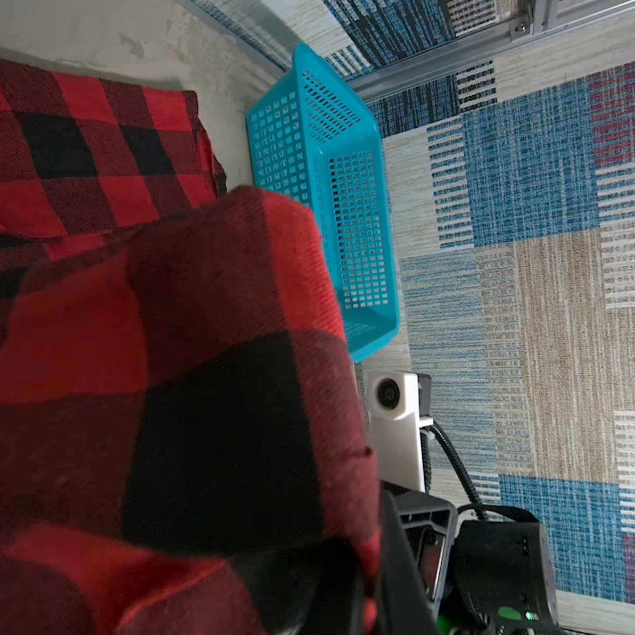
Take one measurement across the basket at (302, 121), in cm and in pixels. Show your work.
Real size ≈ 35.2 cm
Edge pixels: (276, 82), (398, 300)
Apparent size = √((398 − 276)² + (300 − 82)²) = 250 px
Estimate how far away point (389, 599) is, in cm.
6.3
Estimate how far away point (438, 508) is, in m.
0.199
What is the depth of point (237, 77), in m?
0.456
